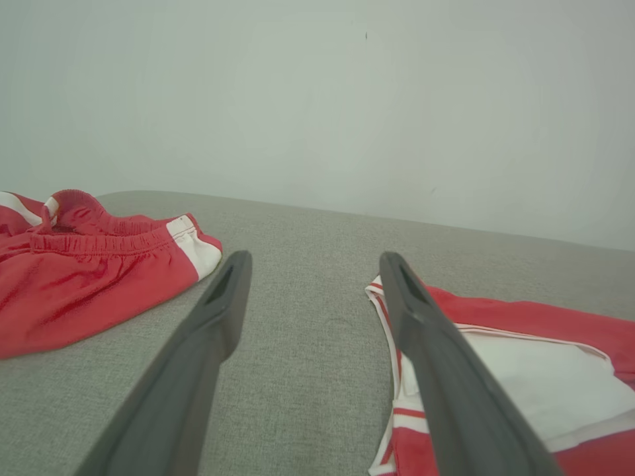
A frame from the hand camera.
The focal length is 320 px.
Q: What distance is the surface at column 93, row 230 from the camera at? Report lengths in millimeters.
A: About 309 millimetres
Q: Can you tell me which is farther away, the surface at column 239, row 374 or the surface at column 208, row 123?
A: The surface at column 208, row 123
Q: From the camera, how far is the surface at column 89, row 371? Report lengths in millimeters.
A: About 197 millimetres
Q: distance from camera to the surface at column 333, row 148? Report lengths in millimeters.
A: About 599 millimetres
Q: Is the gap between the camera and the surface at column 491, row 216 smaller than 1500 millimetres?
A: Yes
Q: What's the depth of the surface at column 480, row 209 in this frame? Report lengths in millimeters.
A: About 654 millimetres
